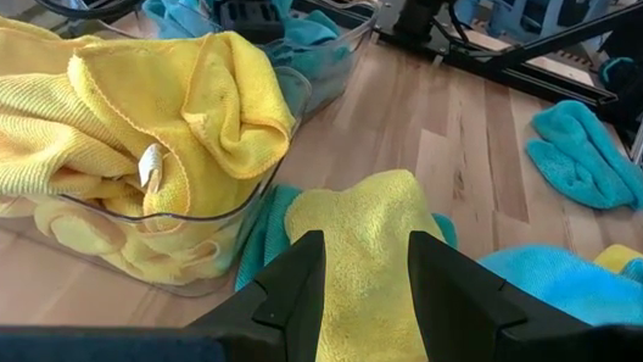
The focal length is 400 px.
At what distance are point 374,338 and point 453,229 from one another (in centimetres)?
15.7

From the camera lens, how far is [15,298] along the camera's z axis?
260 mm

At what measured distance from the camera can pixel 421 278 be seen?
0.300ft

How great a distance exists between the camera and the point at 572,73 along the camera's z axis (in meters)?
0.68

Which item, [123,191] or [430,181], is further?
[430,181]

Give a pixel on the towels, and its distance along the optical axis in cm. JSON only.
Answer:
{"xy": [90, 120], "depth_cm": 22.3}

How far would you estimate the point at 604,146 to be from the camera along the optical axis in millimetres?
480

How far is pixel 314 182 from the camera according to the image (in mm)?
392

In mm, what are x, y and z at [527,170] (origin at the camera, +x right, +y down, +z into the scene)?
(260, -14, 486)

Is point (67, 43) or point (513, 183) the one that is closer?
point (67, 43)

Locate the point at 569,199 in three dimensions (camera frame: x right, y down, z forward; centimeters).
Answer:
(29.9, 2.2, 46.3)

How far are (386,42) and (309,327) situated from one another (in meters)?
0.62

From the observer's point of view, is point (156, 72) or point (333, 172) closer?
point (156, 72)

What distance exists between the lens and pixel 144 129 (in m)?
0.20

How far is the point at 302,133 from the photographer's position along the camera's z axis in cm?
43.9

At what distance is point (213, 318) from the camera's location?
0.06 m

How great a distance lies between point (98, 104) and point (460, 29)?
24.13 inches

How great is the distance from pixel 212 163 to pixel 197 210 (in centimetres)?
2.8
